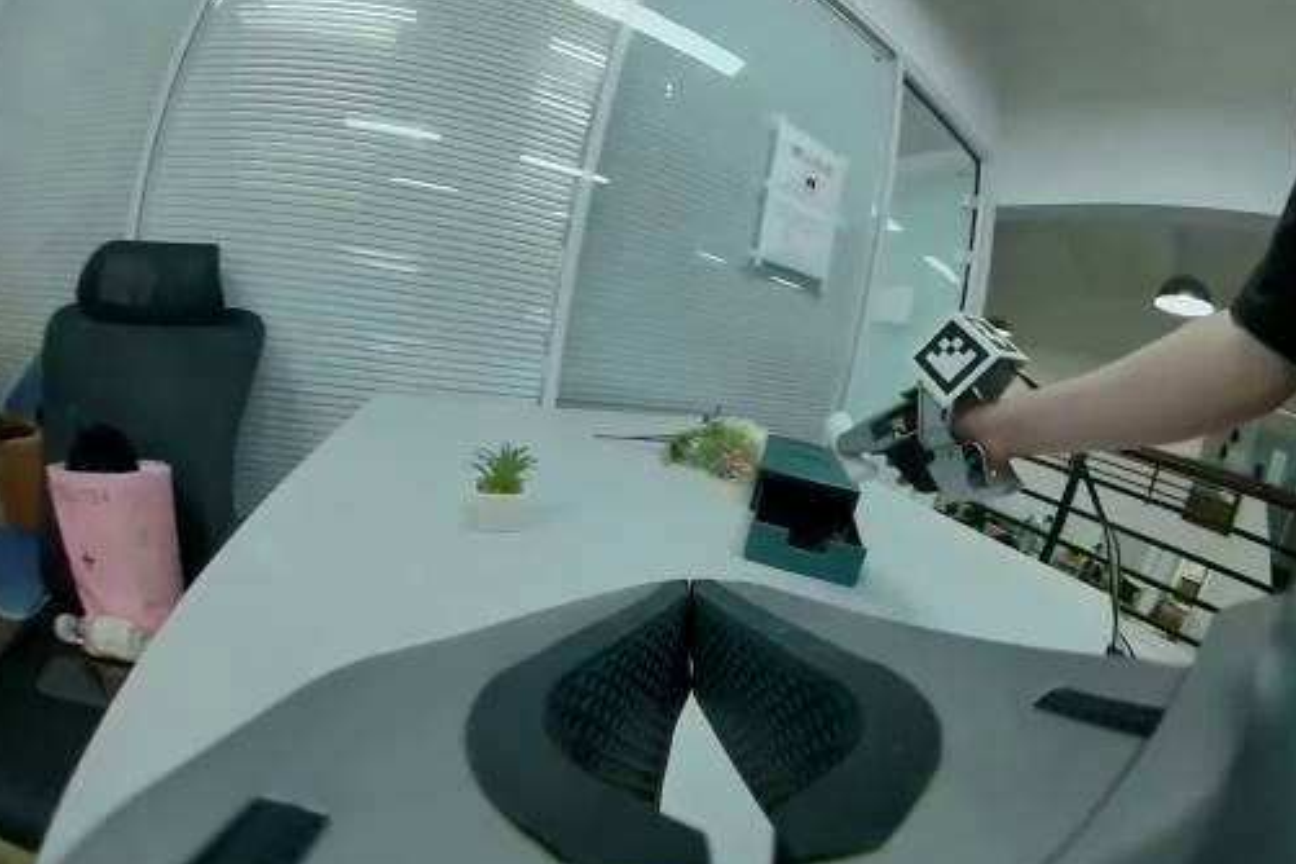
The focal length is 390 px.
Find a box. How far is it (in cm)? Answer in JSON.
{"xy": [803, 529], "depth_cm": 49.4}
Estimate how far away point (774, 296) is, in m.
1.245
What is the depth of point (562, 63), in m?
0.777
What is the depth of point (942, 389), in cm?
30.6
